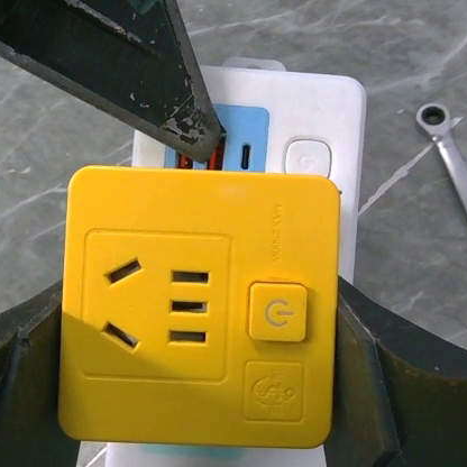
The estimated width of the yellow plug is 6 centimeters.
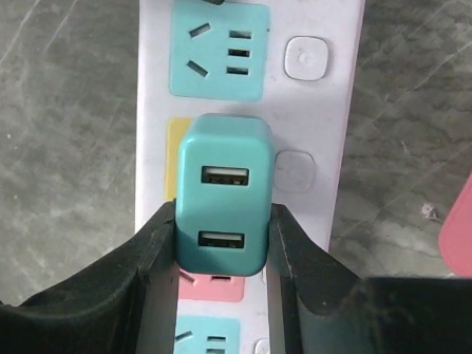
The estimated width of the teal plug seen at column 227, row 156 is 3 centimeters.
